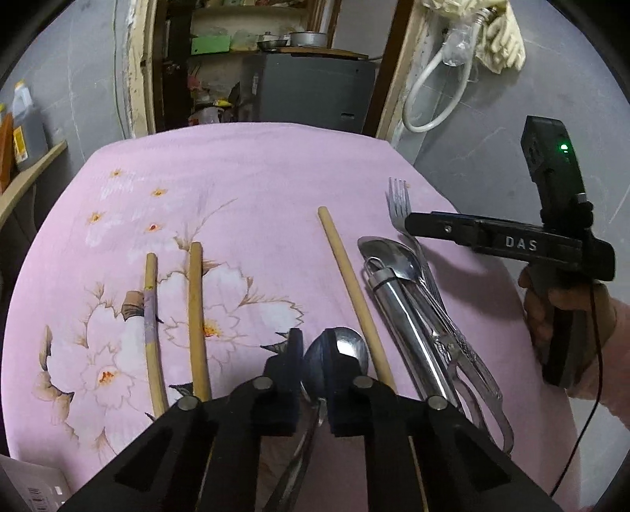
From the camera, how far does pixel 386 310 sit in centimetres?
13.7

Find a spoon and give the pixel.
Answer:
[343, 347]

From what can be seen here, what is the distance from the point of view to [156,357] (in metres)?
0.102

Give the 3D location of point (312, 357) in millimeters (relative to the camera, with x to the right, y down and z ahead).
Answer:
(1, 39, 109)

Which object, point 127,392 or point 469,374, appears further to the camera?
point 469,374

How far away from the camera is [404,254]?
0.174m

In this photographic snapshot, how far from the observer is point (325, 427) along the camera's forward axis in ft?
0.325

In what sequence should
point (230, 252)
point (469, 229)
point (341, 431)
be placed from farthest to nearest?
point (230, 252), point (469, 229), point (341, 431)

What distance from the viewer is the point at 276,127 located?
278 millimetres

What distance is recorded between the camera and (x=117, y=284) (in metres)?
0.120

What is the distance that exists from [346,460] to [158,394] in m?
0.096

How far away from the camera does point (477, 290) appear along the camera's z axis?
173 millimetres

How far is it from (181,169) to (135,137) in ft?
1.434

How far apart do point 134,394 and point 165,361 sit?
0.027m

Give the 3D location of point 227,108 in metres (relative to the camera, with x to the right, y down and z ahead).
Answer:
(-0.538, -1.069, 1.229)

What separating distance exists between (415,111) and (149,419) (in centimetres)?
84.4

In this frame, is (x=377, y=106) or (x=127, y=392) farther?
(x=377, y=106)

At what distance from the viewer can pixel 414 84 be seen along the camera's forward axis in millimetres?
396
